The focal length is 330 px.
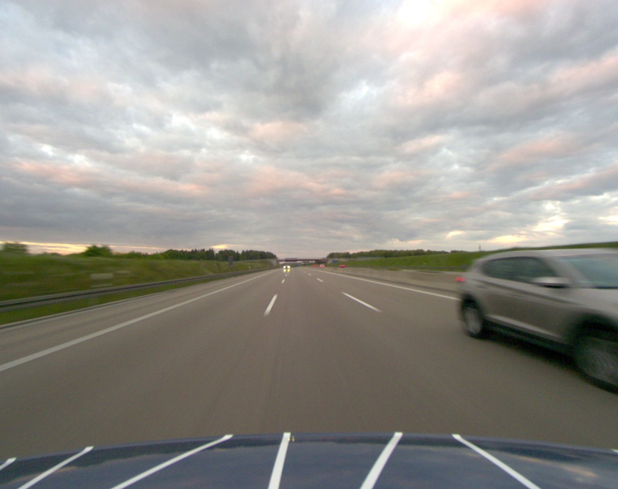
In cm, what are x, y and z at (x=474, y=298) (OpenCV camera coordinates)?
(337, 114, 702)

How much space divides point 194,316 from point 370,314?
5803 millimetres

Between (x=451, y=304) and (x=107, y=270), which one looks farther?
(x=107, y=270)

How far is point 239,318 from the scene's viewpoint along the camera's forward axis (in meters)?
10.1

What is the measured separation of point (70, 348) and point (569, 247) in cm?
4962

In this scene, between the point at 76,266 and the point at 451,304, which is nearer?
the point at 451,304

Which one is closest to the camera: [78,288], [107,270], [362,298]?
[362,298]

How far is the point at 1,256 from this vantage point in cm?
1431

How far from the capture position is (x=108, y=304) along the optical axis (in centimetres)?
1431

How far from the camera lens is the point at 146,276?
81.5 feet

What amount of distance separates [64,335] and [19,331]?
2.06 m

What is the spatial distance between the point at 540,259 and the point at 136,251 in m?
73.9

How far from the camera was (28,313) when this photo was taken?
9855 millimetres

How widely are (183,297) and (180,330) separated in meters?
9.72

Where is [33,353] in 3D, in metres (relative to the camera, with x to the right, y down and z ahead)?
(-5.67, 2.23, 6.25)

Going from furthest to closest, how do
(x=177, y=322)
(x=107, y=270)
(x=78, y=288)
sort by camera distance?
(x=107, y=270)
(x=78, y=288)
(x=177, y=322)

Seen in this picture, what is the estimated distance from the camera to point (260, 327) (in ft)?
28.3

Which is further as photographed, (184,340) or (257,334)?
(257,334)

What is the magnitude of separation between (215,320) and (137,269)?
17956 millimetres

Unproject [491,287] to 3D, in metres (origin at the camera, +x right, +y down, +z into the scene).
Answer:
(3.79, 0.93, 7.19)

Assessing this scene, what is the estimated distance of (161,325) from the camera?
9199mm

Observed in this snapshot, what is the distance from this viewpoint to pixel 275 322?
9.39m

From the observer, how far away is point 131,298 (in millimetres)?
16843
